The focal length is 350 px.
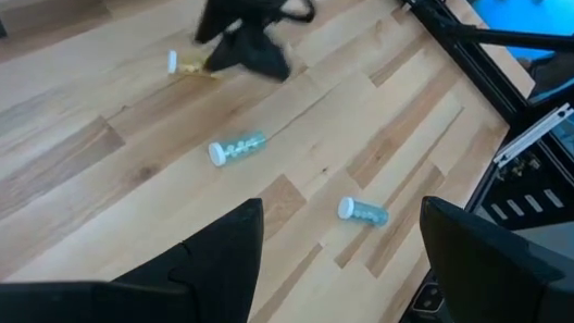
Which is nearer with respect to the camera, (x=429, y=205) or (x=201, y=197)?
(x=429, y=205)

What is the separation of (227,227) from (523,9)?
3.430 m

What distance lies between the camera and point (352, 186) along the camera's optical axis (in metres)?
0.469

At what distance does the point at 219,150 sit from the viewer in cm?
38.8

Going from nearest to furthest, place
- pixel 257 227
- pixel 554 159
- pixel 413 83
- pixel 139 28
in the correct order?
pixel 257 227 → pixel 139 28 → pixel 413 83 → pixel 554 159

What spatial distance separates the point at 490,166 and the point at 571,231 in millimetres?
1893

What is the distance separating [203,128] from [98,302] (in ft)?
1.273

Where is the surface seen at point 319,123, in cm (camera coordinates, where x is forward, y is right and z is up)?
(48.2, 4.5, 5.2)

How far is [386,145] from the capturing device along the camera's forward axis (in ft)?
1.694

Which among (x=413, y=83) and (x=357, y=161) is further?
(x=413, y=83)

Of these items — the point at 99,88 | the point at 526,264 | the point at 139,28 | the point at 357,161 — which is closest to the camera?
the point at 526,264

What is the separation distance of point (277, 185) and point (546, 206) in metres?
0.599

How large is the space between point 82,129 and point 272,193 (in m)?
0.209

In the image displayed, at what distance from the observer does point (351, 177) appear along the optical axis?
0.473 meters

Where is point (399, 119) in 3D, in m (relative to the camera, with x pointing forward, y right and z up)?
(0.545, 0.179, 0.067)

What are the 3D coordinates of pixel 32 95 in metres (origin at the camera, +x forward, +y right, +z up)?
(0.359, -0.250, 0.066)

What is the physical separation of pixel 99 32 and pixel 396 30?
46.9 cm

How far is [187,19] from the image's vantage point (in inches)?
18.00

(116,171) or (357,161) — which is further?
(357,161)

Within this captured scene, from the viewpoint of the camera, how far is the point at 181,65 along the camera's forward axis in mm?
431

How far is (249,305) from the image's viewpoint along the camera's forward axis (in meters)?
0.091

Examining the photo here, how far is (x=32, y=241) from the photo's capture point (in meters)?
0.321

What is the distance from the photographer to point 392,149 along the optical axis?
20.42 inches
